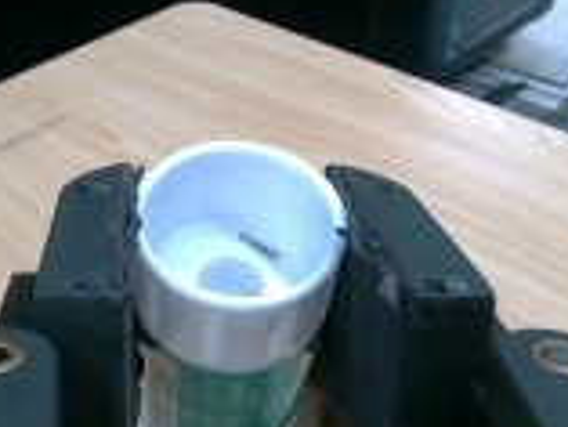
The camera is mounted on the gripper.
Could you estimate how far the spot at (540,45) is from the camera?
Answer: About 2.05 meters
Work out which of the spot at (533,70) and the spot at (12,189) is closer to the camera.
Answer: The spot at (12,189)
Depth check: which is nearer the camera, the spot at (388,407) or the spot at (52,16)?
Answer: The spot at (388,407)
Range to the spot at (182,363)?
Answer: About 0.09 meters
what depth is the spot at (540,1) at
Answer: About 2.02 meters
